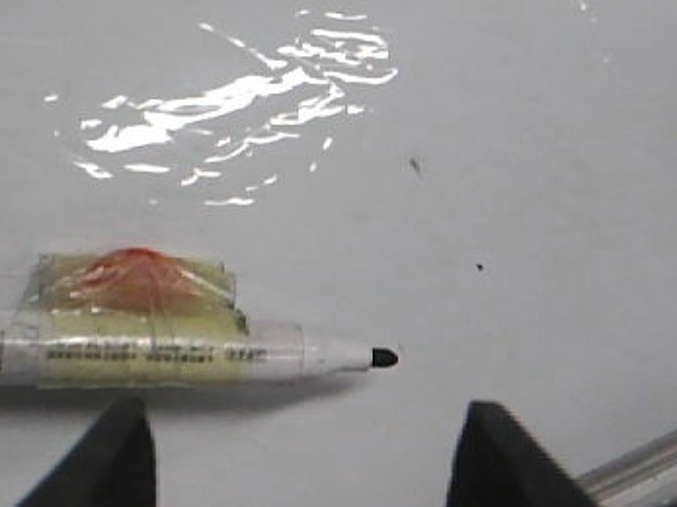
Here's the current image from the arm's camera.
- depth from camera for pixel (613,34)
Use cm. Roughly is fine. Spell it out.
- twenty-six centimetres
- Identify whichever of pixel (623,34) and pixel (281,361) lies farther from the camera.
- pixel (623,34)
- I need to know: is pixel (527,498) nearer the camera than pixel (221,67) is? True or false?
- true
